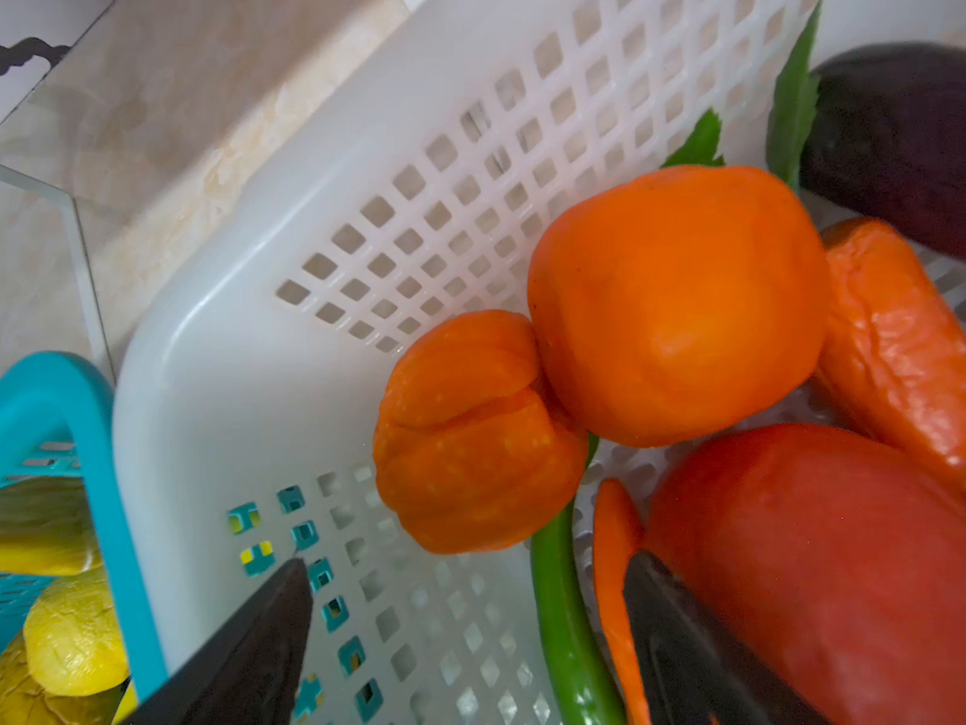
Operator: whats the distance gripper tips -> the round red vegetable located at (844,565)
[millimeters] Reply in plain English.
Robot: From the fingertips, the distance to the round red vegetable located at (844,565) comes to 77 mm.
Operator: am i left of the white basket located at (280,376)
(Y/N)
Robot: N
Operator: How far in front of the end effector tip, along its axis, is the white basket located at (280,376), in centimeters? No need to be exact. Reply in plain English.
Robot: Along where the gripper points, the separation between its tips and the white basket located at (280,376) is 4 cm.
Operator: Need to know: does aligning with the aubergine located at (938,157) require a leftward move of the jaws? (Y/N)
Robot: N
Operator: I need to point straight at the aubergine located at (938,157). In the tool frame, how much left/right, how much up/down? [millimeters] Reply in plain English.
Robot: To line the gripper up with the aubergine located at (938,157) in its own frame, it should move 116 mm right and 81 mm up.
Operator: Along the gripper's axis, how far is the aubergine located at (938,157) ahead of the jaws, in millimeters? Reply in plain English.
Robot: Only counting the approach direction, the aubergine located at (938,157) is forward of the fingertip plane by 44 mm.
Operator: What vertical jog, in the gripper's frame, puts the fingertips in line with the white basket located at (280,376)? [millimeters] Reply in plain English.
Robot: The up/down offset of the white basket located at (280,376) from the tool axis, in gripper coordinates, is 25 mm up.
